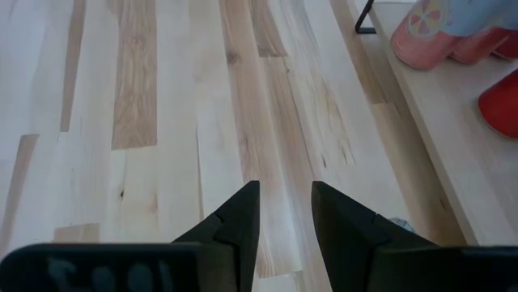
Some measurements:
Where does the Spindrift can @ (x=439, y=21) sit, left or right, with respect to the gripper?
right
What is the distance that the fingertips are from the red can @ (x=498, y=98)? Give it in centimeters. Roughly is fine. Digits only.
30
Tell me the up/down offset of the Spindrift can @ (x=439, y=21) relative to the end effector's line of sight in the wrist image. Give it in centimeters. Roughly is fine.
up by 8
What's the forward offset of the Spindrift can @ (x=439, y=21) from the fingertips along the tool axis? Give it in centimeters. Roughly is fine. Digits only.
19
